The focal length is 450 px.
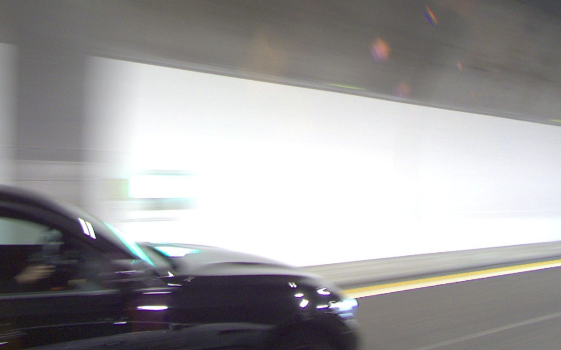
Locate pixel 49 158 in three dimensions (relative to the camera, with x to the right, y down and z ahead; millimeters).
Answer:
(-3053, -204, 5673)

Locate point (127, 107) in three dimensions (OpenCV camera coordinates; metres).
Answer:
(-2.16, -0.91, 6.18)

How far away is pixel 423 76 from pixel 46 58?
7.09 meters

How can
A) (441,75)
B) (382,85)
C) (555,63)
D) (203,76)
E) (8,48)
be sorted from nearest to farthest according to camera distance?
(8,48)
(203,76)
(382,85)
(441,75)
(555,63)

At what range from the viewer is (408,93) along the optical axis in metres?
9.42

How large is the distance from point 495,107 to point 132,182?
28.8 ft

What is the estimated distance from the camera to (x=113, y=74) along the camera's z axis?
6018 mm

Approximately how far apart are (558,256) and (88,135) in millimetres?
9521

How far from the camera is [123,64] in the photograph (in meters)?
6.04

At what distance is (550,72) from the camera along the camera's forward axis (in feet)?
38.5

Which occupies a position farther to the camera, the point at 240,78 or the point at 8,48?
the point at 240,78

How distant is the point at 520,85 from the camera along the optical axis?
11.4m

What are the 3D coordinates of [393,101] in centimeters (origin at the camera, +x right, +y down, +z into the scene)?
(219, -138, 922)

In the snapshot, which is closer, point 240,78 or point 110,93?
point 110,93

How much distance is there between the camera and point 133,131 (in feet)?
20.8

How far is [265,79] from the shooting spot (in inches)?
290

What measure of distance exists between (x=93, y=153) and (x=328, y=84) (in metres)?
4.23

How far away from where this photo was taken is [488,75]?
34.7ft

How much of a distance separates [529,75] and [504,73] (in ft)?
3.22

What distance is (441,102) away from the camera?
10089 millimetres

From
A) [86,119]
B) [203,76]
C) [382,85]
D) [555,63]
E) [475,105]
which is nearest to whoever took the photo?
[86,119]

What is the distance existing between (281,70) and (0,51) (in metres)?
4.15

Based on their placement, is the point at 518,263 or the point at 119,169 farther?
the point at 518,263
